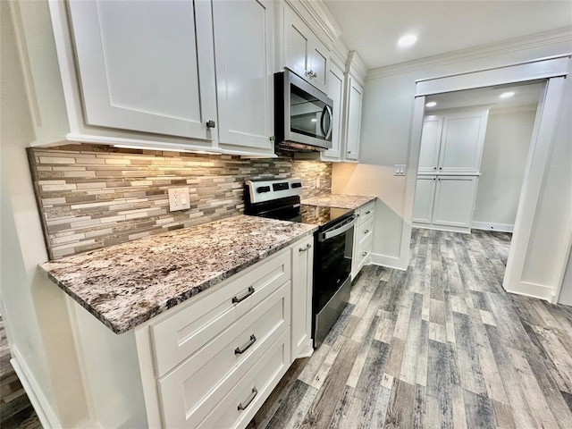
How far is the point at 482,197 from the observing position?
4.68 metres

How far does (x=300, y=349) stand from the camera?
1464mm

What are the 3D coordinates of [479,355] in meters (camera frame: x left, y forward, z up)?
(-1.33, 1.60, -0.97)

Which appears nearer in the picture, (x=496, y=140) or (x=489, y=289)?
(x=489, y=289)

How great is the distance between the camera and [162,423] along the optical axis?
68cm

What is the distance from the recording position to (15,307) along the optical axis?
3.53 ft

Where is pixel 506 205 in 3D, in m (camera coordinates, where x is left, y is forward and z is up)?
(-4.25, 4.49, 0.18)

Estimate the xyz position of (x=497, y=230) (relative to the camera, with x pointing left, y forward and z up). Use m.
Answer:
(-4.20, 4.62, -0.31)

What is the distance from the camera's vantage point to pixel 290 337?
4.36 ft

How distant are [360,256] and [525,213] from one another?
160 cm

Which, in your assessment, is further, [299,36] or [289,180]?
[289,180]

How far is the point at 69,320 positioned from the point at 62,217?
16.7 inches

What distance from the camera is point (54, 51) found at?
0.61 meters

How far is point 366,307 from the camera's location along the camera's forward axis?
7.07ft

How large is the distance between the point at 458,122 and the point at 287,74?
4.48 m

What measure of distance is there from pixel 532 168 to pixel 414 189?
98 cm

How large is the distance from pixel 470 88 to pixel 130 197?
308 cm

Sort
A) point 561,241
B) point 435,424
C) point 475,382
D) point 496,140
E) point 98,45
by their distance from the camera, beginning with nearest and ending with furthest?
point 98,45
point 435,424
point 475,382
point 561,241
point 496,140

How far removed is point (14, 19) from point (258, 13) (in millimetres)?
991

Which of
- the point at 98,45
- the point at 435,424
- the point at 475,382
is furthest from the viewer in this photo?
the point at 475,382

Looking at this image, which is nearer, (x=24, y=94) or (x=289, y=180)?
(x=24, y=94)

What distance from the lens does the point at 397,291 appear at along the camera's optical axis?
2.41 m

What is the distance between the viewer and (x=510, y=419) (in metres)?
1.19
